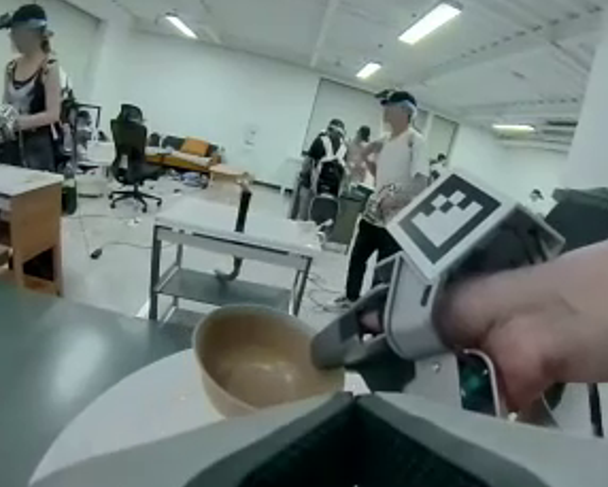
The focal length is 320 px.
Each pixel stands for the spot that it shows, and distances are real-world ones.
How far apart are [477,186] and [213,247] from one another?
130.4 centimetres

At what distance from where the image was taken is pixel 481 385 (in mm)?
144

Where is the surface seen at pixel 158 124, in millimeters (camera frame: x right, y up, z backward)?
(-2536, 2022, -5218)

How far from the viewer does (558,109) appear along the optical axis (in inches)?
137.47

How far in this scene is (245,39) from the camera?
463.2 centimetres

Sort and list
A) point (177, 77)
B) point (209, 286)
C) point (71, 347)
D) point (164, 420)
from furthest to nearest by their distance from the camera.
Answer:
point (177, 77), point (209, 286), point (71, 347), point (164, 420)

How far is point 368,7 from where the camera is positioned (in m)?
3.111

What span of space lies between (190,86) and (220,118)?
28.81 inches

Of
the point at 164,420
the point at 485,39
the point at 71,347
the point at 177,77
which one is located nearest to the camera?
the point at 164,420

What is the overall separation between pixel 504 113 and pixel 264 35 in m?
3.942

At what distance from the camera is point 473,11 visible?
2435 millimetres

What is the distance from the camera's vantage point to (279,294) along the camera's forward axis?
1663 millimetres

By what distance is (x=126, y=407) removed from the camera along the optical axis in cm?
26.0

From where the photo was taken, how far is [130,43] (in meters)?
4.613

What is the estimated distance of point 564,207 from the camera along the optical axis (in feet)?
3.027

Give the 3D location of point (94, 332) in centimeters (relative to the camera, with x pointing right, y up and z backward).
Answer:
(-93.9, -39.1, -131.0)

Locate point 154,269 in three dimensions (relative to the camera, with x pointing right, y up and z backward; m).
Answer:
(-0.665, -0.112, -1.386)

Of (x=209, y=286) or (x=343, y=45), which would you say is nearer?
(x=209, y=286)

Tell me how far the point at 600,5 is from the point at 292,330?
10.152ft

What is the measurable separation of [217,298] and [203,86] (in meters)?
4.646

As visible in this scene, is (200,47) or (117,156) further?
(200,47)

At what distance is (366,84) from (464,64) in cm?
165.7

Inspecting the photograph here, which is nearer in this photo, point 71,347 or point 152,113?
point 71,347
